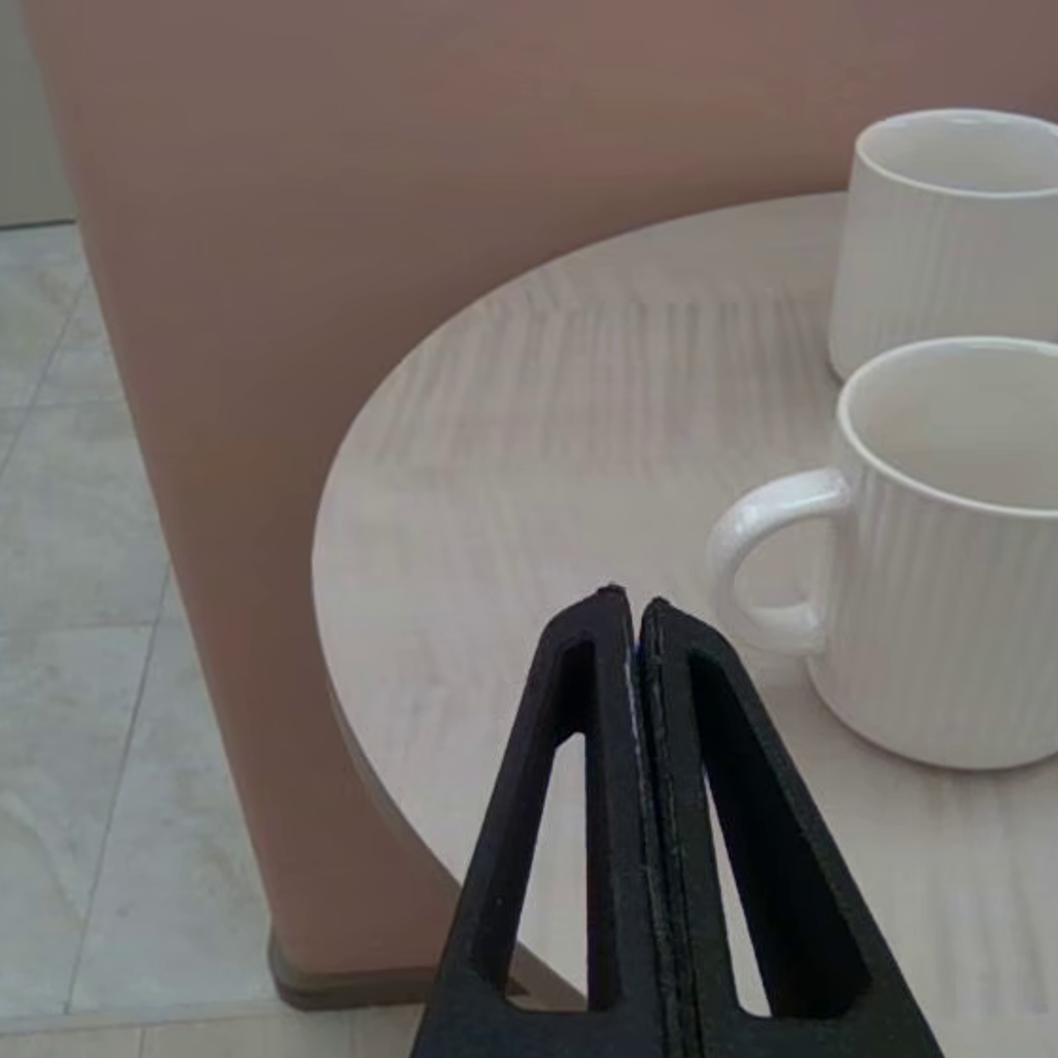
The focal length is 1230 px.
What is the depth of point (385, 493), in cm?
45.9
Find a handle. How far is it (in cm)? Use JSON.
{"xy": [795, 498], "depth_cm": 32.2}
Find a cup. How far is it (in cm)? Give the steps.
Location: (1015, 451)
Opposite edges: (852, 726), (1044, 342)
Apparent size = sqrt((1044 - 852)^2 + (726 - 342)^2) = 429 px
Physical size ≈ 12.2 cm
Depth = focal length * physical size / apparent size = 1230 * 12.2 / 429 = 35.0 cm
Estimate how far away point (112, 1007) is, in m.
1.080
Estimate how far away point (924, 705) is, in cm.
33.3
